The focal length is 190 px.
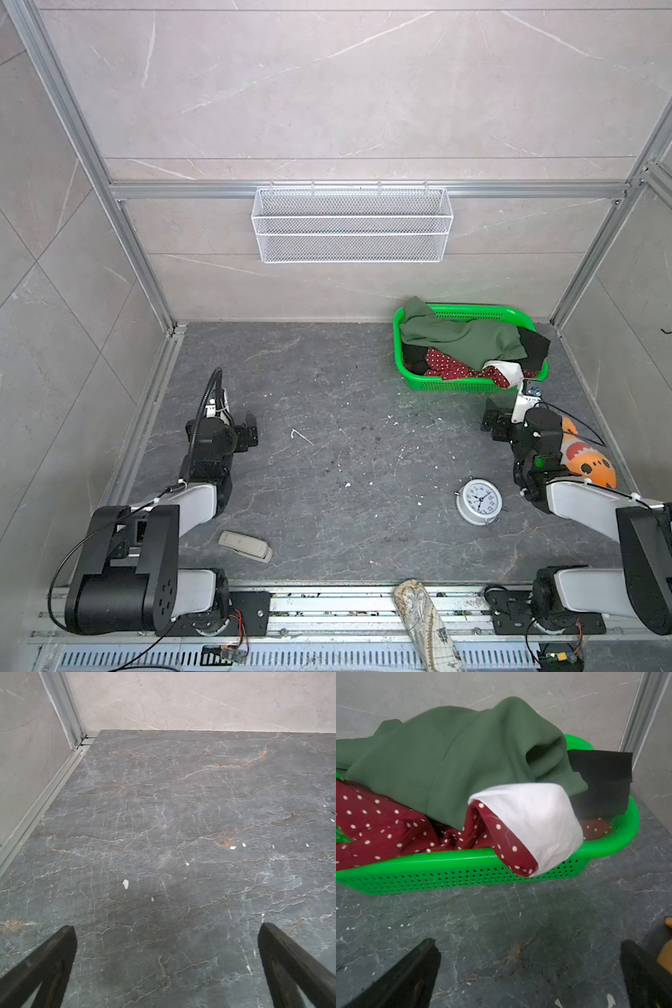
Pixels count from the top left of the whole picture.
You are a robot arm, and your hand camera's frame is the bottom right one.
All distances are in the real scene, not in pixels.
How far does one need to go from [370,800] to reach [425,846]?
0.07m

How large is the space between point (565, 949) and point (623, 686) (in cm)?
44.7

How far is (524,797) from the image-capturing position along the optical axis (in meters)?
0.13

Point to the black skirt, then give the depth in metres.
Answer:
(602,779), 0.193 metres

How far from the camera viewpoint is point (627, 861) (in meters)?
0.25

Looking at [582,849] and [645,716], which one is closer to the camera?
[582,849]

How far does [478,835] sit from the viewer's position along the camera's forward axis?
0.17m

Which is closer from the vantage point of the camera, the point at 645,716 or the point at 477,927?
the point at 477,927

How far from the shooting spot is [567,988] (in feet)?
0.56

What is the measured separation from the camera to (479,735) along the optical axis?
0.552 ft

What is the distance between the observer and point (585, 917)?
0.21 m

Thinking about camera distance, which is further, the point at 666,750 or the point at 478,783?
the point at 666,750

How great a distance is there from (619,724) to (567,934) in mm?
422

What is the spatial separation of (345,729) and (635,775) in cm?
60.7

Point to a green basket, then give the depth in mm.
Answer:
(418,864), 167 mm

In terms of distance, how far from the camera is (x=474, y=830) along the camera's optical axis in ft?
0.53

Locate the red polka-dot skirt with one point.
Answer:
(378,826)

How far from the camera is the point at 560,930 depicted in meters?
0.20

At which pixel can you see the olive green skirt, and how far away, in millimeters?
(451, 756), 165 millimeters

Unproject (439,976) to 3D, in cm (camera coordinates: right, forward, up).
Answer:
(-6.2, 19.5, -12.5)

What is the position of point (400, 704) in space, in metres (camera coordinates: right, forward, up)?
(-0.179, 0.365, 0.225)
